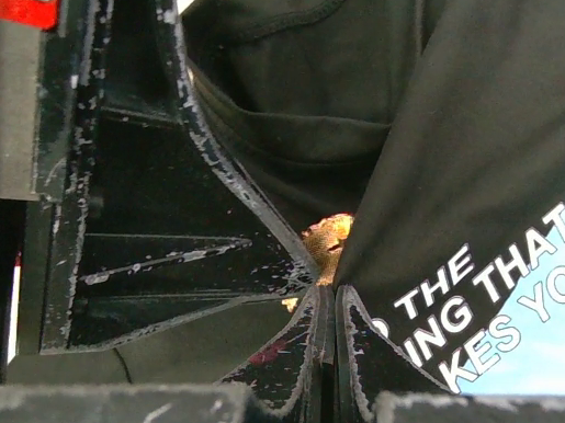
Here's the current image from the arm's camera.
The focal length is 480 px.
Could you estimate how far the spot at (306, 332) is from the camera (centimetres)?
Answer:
10.3cm
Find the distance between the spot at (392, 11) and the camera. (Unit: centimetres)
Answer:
18.4cm
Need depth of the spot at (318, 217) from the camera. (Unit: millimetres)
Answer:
178mm
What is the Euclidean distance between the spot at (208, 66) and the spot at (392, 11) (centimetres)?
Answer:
7.7cm
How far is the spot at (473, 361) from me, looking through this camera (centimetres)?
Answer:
15.5cm
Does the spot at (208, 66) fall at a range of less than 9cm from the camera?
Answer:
no
